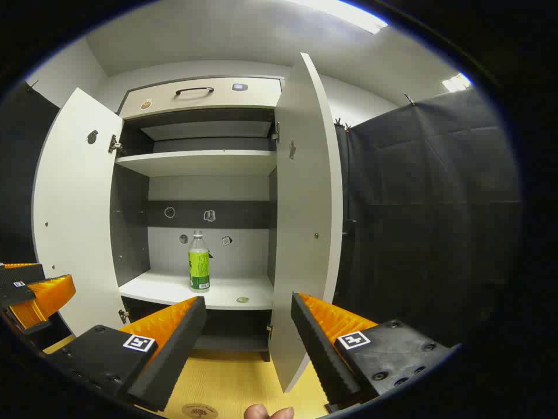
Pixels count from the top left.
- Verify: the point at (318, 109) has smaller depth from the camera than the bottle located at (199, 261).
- yes
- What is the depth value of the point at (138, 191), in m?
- The camera is 0.53 meters from the point at (138, 191).
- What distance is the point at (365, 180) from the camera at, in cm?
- 112 centimeters, roughly.
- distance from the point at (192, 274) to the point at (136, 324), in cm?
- 47 centimeters
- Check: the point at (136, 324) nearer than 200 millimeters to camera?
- yes
